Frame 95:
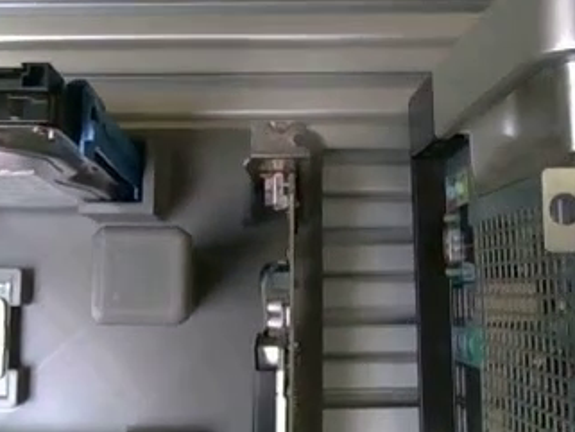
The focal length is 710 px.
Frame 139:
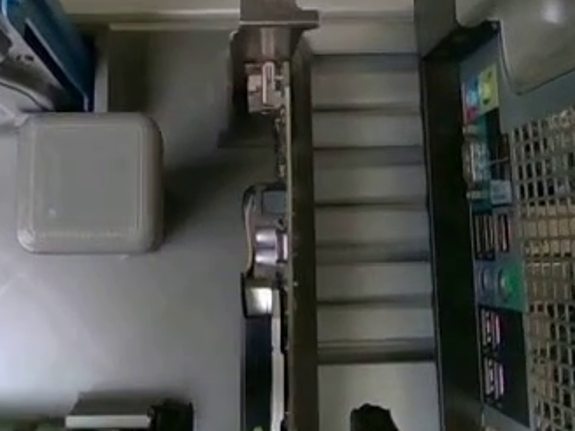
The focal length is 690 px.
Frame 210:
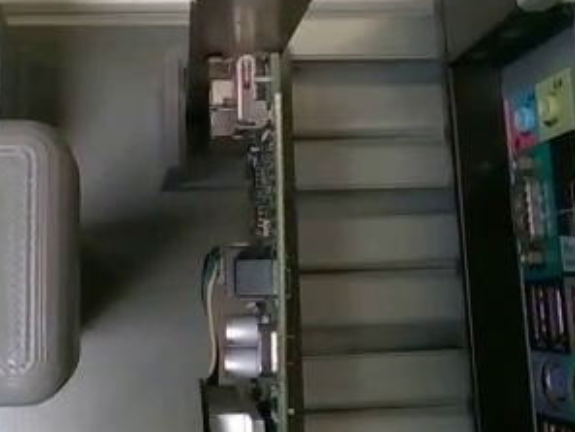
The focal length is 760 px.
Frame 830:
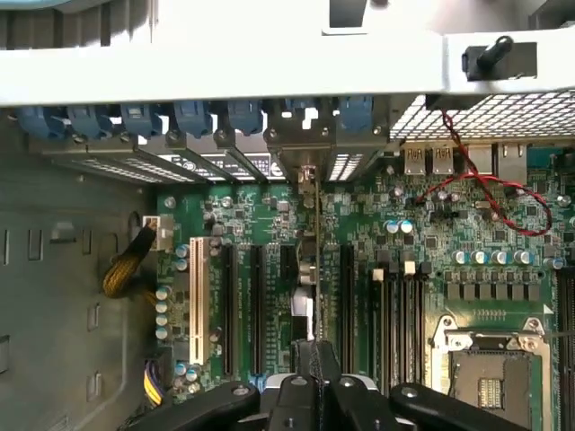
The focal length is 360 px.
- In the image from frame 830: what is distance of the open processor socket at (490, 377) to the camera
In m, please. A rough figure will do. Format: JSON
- {"answer_m": 0.23}
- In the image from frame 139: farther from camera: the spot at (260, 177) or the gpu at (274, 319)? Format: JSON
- {"answer": "spot at (260, 177)"}
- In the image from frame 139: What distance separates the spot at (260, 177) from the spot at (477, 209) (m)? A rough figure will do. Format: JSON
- {"answer_m": 0.08}
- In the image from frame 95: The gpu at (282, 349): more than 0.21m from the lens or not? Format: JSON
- {"answer": true}
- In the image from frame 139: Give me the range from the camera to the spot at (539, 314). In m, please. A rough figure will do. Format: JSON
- {"answer_m": 0.23}
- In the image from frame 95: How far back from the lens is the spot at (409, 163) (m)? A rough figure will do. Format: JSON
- {"answer_m": 0.36}
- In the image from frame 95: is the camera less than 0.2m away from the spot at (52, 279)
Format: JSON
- {"answer": false}
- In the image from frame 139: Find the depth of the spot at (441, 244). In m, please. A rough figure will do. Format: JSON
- {"answer_m": 0.28}
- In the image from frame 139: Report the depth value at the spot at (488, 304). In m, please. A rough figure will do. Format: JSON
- {"answer_m": 0.27}
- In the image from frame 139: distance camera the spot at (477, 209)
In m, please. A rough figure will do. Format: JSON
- {"answer_m": 0.27}
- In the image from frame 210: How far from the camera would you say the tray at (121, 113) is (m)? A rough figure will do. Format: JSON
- {"answer_m": 0.22}
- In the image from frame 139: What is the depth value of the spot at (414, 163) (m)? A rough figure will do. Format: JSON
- {"answer_m": 0.29}
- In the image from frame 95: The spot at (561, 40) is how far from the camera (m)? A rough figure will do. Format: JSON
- {"answer_m": 0.20}
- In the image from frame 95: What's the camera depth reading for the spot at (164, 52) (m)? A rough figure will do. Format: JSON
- {"answer_m": 0.36}
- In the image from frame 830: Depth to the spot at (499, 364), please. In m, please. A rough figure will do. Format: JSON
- {"answer_m": 0.23}
